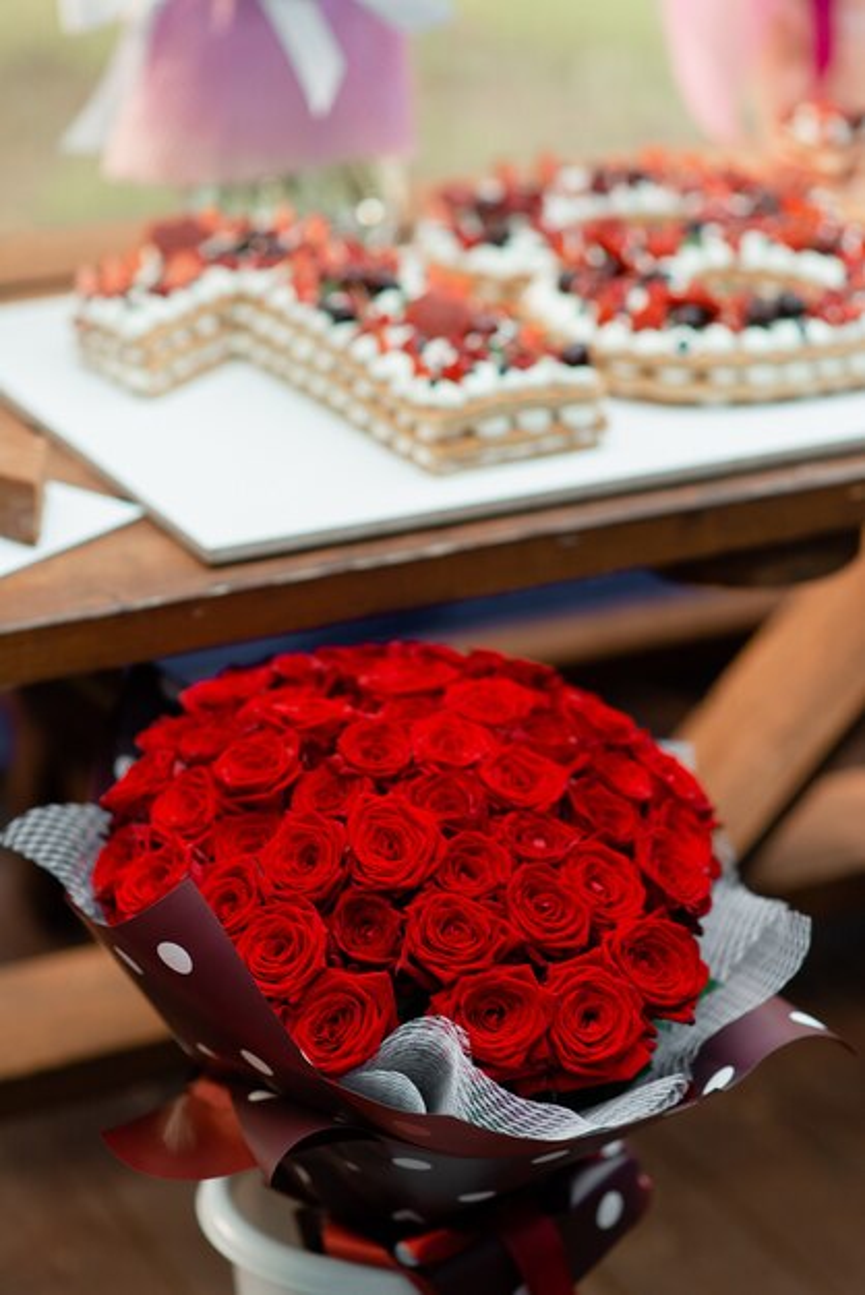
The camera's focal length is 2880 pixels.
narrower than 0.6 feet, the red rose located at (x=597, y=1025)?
Yes.
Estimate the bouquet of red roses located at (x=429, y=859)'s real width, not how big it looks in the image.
1.1 feet.
